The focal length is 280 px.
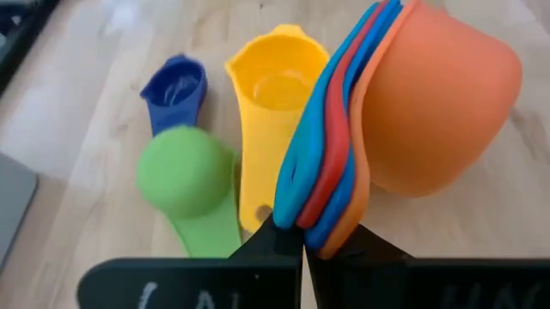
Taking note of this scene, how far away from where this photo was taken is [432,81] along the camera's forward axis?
0.302ft

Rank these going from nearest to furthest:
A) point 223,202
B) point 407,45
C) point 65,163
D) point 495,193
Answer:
point 407,45
point 495,193
point 223,202
point 65,163

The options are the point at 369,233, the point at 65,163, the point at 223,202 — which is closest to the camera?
the point at 369,233

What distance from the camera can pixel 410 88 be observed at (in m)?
0.092

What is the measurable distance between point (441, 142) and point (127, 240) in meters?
0.201

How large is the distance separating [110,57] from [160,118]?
166 mm

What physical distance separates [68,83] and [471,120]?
0.389 m

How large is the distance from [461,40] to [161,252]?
0.196 meters

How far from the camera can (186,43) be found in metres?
0.294

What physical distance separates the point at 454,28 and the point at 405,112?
0.117 ft

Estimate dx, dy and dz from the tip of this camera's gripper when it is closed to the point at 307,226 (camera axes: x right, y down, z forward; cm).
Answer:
(-0.2, -0.1, -3.5)

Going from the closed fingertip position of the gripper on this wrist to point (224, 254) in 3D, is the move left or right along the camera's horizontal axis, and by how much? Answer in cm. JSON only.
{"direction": "left", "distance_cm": 4.2}

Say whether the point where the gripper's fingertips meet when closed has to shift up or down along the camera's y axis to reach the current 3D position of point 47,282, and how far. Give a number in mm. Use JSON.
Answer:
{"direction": "down", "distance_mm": 70}

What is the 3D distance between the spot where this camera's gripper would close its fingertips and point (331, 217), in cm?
4.0

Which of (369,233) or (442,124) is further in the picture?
(442,124)

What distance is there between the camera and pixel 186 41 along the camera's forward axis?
0.294 meters

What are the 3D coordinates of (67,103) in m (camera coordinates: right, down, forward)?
(-0.228, -0.059, 0.300)

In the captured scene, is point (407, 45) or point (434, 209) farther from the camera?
point (434, 209)

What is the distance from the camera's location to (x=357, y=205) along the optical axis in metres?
0.070

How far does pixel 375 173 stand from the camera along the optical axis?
114 mm

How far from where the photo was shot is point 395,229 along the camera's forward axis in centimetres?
15.1

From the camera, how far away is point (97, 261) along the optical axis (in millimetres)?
194

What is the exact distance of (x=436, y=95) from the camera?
0.093 m

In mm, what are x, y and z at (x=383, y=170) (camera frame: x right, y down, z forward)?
(43, 5, 111)

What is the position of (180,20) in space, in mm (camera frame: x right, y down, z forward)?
(-112, -159, 320)

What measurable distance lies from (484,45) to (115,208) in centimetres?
24.1

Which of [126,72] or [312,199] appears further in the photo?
[126,72]
